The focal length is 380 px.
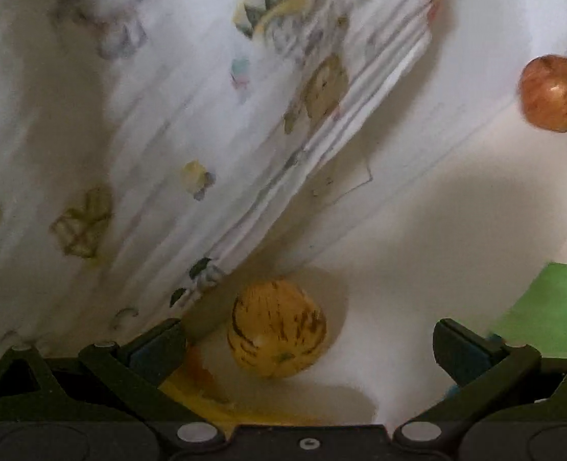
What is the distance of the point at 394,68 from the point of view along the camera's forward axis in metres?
0.185

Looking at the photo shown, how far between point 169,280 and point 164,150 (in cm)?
6.6

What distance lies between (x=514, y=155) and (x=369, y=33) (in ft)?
0.518

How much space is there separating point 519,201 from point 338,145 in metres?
0.133

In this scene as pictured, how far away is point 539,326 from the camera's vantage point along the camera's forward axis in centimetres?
16.1

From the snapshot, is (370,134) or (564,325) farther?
(370,134)

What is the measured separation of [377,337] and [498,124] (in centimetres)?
20.4

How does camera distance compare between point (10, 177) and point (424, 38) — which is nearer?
point (10, 177)

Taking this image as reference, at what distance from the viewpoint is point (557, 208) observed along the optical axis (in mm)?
201

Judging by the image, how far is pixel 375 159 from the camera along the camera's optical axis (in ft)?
0.799

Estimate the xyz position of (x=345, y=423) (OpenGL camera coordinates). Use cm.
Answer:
(2.9, -9.6, -17.2)

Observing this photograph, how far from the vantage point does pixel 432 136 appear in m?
0.255

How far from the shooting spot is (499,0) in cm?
22.3

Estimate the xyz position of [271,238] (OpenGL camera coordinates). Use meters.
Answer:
(-0.007, -0.005, -0.234)

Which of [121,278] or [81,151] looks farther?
[121,278]

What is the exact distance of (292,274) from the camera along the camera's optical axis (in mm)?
249

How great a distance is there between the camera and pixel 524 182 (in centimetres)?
22.4

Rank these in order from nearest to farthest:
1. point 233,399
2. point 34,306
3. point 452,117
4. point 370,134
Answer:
point 34,306, point 233,399, point 370,134, point 452,117

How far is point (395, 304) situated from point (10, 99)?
0.209 metres

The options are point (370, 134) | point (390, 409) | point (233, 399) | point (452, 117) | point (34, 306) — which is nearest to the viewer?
point (34, 306)

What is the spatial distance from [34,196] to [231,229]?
9.3 cm

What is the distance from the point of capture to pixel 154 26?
13.0 cm

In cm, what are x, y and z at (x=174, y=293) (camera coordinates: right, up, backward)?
(-5.6, -3.2, -18.8)
